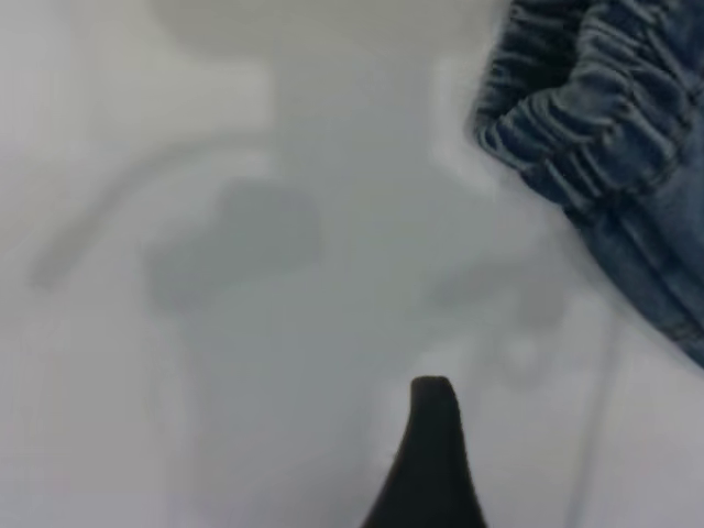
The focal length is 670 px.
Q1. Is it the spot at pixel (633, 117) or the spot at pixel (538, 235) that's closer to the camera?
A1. spot at pixel (633, 117)

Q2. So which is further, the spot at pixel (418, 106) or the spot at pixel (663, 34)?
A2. spot at pixel (418, 106)

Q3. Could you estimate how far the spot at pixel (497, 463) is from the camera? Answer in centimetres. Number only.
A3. 24.1

